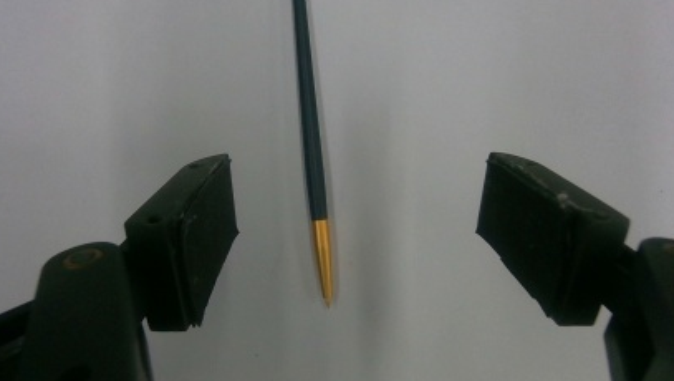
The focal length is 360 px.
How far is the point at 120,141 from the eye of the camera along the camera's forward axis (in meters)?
0.157

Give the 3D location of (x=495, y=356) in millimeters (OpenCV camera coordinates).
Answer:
(77, 81, 175)

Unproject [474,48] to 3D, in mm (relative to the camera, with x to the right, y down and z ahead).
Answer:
(64, -66, 166)

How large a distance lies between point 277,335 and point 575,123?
0.568ft

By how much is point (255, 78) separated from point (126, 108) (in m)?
0.058

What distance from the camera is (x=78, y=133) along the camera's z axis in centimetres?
15.6

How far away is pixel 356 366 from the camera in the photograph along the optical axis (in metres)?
0.170

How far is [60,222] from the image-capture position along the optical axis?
6.19 inches

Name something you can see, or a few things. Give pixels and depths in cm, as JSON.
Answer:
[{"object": "pen", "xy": [312, 138], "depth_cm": 16.0}]

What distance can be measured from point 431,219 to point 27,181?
7.16 inches

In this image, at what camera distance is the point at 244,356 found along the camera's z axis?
166mm

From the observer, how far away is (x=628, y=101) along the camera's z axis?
173 mm

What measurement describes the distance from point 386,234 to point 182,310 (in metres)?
0.109

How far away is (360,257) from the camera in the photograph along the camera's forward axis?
168 millimetres

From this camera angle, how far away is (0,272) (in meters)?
0.156
